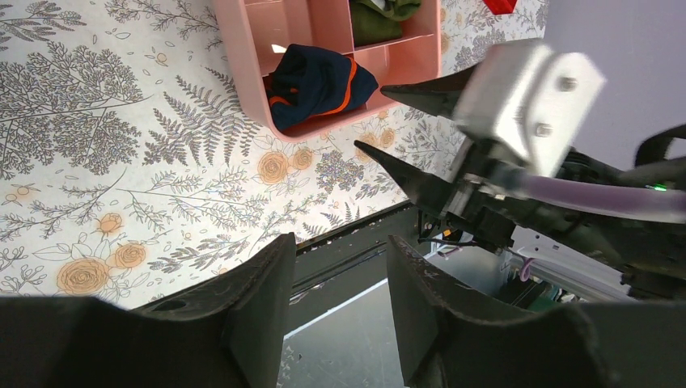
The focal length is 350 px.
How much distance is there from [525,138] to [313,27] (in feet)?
1.056

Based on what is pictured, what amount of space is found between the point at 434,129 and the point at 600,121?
0.392 m

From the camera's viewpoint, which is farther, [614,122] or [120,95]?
[614,122]

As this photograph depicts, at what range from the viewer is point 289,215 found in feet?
1.479

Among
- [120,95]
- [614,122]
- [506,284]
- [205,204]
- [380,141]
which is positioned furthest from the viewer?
[506,284]

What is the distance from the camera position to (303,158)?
17.28 inches

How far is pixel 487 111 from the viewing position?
0.134 metres

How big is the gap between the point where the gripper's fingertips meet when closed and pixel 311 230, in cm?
33.6

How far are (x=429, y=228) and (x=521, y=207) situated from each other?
16.87 inches

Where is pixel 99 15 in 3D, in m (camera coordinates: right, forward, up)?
(-0.197, 0.277, 0.147)

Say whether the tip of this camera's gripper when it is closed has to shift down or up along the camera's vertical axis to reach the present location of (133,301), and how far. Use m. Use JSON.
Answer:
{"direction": "down", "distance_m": 0.090}

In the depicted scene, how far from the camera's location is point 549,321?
0.126 feet

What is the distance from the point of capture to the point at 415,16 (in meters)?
0.396

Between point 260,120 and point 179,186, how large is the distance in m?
0.114

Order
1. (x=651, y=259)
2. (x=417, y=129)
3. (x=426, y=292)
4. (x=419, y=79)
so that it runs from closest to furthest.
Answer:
(x=426, y=292)
(x=651, y=259)
(x=419, y=79)
(x=417, y=129)

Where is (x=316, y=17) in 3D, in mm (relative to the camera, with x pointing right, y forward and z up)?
(-31, 377, 197)

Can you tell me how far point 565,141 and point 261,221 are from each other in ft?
1.148

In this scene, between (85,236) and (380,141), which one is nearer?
(85,236)

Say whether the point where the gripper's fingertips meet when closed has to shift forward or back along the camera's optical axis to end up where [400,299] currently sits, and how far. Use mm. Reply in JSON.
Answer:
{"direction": "back", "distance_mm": 32}

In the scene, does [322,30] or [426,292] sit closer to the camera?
[426,292]

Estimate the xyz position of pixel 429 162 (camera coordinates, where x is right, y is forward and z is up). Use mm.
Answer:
(147, 600, 60)

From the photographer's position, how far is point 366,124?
1.592 feet

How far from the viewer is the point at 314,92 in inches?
11.49

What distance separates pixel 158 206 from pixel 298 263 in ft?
0.666

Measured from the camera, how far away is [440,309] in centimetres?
7.1

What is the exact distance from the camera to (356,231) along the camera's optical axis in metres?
0.537

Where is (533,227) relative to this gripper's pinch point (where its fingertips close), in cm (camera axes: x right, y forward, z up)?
(12.1, 6.9, 0.0)
